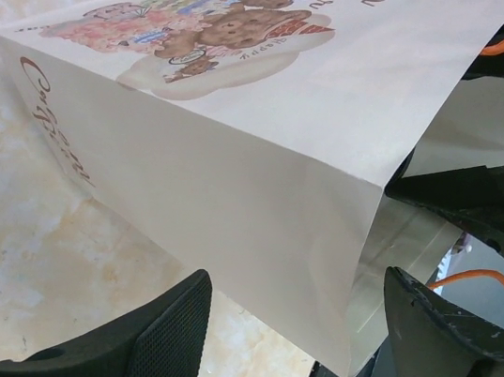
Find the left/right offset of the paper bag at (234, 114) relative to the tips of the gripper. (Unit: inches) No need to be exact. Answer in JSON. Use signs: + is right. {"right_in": -1}
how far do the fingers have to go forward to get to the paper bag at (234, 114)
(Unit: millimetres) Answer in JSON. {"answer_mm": 44}
